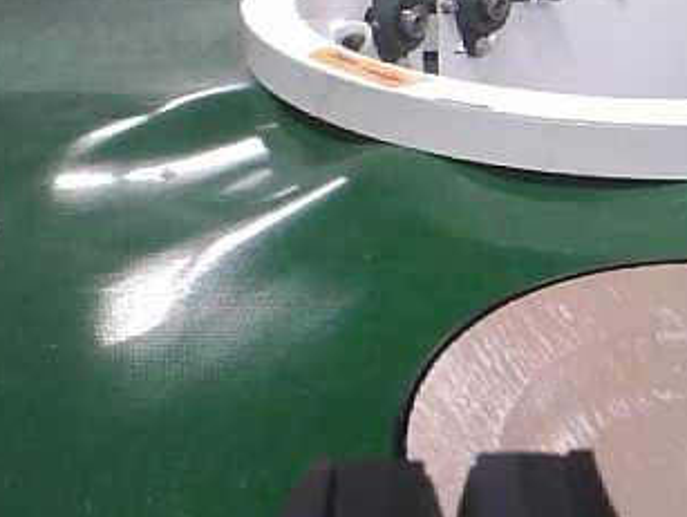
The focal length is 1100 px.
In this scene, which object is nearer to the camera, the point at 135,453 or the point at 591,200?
the point at 135,453

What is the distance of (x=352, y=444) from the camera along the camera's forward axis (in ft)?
1.243

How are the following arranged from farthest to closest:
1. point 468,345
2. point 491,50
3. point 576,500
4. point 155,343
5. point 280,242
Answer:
1. point 491,50
2. point 280,242
3. point 155,343
4. point 468,345
5. point 576,500

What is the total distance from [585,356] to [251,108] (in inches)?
15.21

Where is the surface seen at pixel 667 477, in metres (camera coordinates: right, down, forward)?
(0.094, 0.064, 0.314)

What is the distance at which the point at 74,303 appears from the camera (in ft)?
1.573

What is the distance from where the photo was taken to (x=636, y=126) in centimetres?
54.4

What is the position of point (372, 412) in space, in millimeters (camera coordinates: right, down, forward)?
(10, 55, 395)

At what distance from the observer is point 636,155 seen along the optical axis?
1.803 ft

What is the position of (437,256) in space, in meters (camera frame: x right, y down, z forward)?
(0.043, -0.001, 0.502)

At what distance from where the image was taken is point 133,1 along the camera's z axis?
0.940 metres

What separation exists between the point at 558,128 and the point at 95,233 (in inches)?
9.15

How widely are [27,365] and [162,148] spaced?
0.228 metres

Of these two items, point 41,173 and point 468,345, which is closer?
point 468,345

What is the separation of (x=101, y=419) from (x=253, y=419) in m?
0.054

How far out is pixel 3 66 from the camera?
789 millimetres

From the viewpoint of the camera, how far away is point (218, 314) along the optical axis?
1.524 ft

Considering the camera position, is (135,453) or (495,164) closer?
(135,453)

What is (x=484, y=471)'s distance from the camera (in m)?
0.108

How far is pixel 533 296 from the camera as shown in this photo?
0.363 metres

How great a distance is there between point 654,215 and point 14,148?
1.177 feet

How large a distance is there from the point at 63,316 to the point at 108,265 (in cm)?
4.5

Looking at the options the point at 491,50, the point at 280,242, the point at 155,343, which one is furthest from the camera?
the point at 491,50
